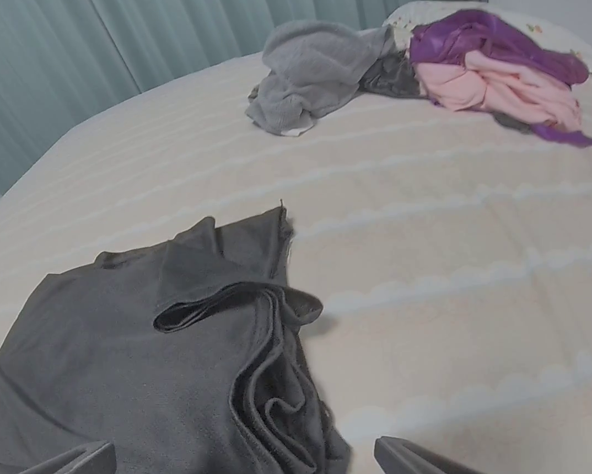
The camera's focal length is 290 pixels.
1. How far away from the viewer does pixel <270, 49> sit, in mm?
417
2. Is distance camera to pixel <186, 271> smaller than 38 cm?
Yep
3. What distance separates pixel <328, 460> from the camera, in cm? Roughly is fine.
11
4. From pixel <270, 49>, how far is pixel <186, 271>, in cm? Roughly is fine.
39
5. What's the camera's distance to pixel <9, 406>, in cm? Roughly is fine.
12
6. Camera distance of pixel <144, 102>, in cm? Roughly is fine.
92
